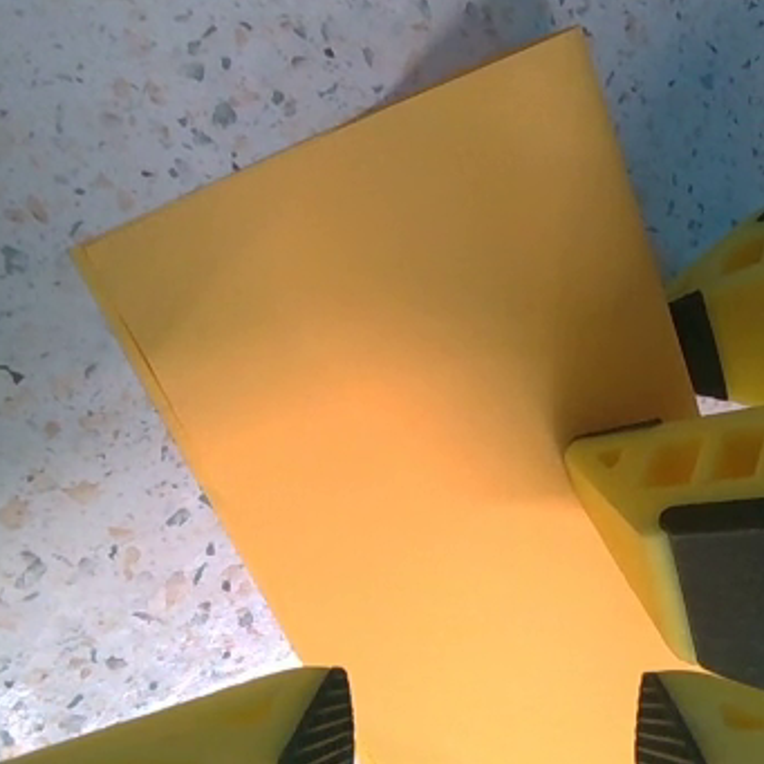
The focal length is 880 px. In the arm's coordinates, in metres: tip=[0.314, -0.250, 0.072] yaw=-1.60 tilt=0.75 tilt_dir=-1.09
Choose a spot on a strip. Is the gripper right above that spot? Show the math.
Strip: pixel (415, 438)
Spot straight below the gripper: (253, 563)
Error right in the image ~ 0.029 m
Error up in the image ~ 0.019 m
Image right, in the arm's axes = (cos(yaw), sin(yaw)) = (cos(-1.60), sin(-1.60)) = (-0.029, -1.000)
Image up, in the arm's axes = (-sin(yaw), cos(yaw)) = (1.000, -0.029)
Move = error right * image right + error up * image up = 0.029 * (-0.029, -1.000) + 0.019 * (1.000, -0.029) = (0.018, -0.030) m
Target = tip + move = (0.314, -0.250) + (0.018, -0.030) = (0.332, -0.280) m
Distance to move = sqrt(0.018**2 + (-0.030)**2) = 0.035 m
Lined up (within 0.02 m)? 0.035 >= 0.02, so no
